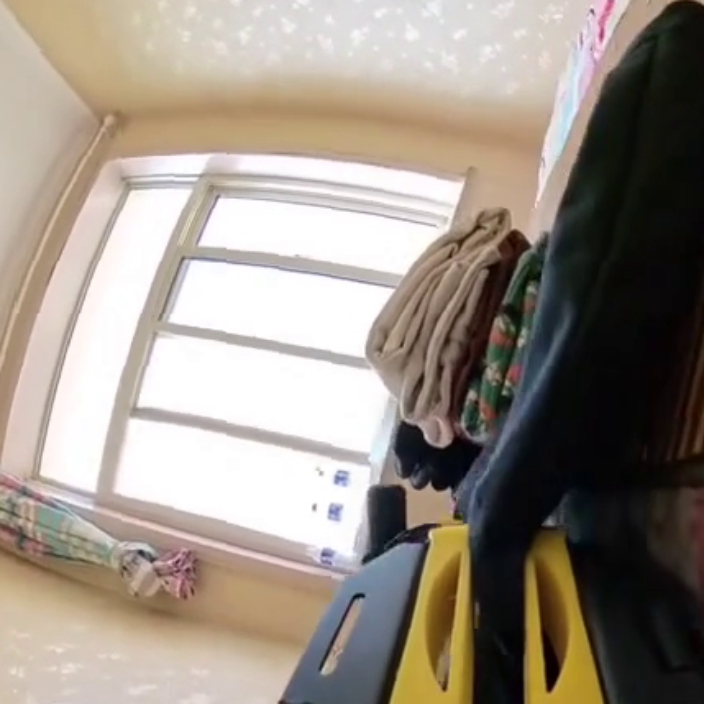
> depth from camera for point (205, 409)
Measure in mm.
That's 2024 millimetres.
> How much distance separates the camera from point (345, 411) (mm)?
Estimated at 1862 millimetres.
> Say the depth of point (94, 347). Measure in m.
Depth: 2.308 metres.
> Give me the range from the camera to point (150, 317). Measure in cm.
I'd say 225.2 centimetres.
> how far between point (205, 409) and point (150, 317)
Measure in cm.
Just about 58.8 centimetres.
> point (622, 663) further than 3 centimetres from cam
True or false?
True
